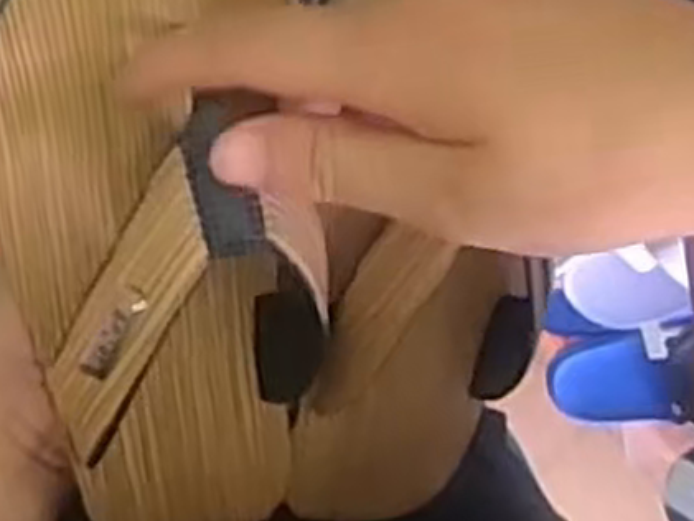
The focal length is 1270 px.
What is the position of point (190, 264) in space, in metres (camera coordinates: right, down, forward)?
(-0.044, 0.001, 0.353)

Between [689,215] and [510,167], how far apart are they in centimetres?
4.4

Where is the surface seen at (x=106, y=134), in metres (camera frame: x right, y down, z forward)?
(-0.071, -0.037, 0.371)

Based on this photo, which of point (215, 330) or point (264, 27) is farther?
point (215, 330)

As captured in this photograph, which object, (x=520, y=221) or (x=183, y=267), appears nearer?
(x=520, y=221)

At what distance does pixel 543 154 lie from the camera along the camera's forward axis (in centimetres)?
30.1

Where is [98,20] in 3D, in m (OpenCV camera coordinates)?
(-0.069, -0.067, 0.350)

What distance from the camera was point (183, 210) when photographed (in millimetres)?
348

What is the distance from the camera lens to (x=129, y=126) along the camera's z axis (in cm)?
37.4

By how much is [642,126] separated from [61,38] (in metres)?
0.160

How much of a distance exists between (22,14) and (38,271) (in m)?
0.083

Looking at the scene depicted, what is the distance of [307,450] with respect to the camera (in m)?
0.474

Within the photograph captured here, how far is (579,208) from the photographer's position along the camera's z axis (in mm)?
306

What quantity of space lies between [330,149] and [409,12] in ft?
0.135

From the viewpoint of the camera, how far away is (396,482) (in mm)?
505

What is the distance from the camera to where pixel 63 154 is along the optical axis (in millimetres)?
369

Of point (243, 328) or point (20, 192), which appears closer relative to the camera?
point (20, 192)

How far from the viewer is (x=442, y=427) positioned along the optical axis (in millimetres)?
496

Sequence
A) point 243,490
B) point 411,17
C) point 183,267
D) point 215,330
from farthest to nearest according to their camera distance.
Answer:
point 243,490 > point 215,330 > point 183,267 > point 411,17

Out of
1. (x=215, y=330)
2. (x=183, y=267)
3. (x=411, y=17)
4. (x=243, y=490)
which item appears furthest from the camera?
(x=243, y=490)

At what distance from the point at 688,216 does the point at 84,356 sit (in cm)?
17.4

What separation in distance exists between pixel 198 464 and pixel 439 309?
4.07 inches

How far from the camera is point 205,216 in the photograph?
35.2 cm
